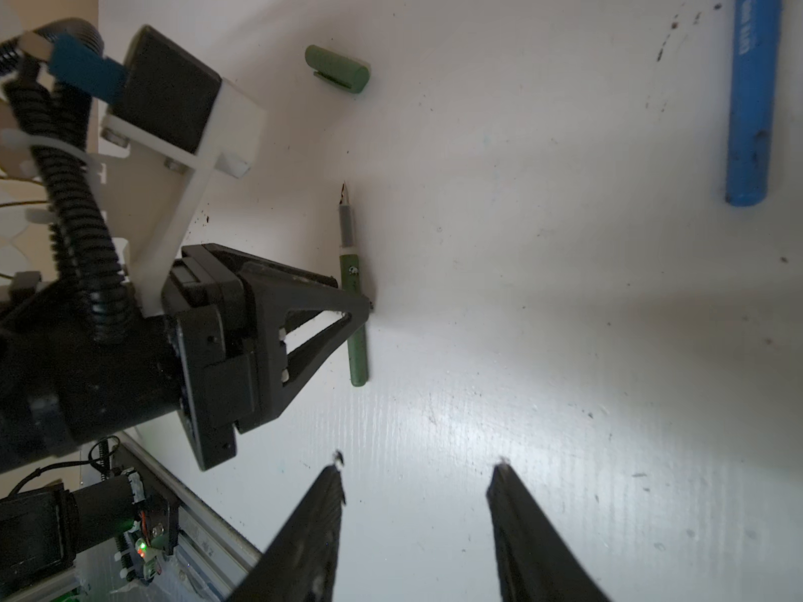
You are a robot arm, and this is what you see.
After a horizontal flip of the picture, would the stubby green plastic cap near (338, 69) sit further to the right or left than the long blue pen near (751, 104)? -> right
Looking from the camera, where would a wedge on the long blue pen near (751, 104) stop it from drifting sideways into the stubby green plastic cap near (338, 69), right or left? -> left
Towing the stubby green plastic cap near (338, 69) and the long blue pen near (751, 104) away from the lens together, is the long blue pen near (751, 104) the trailing one? -> yes
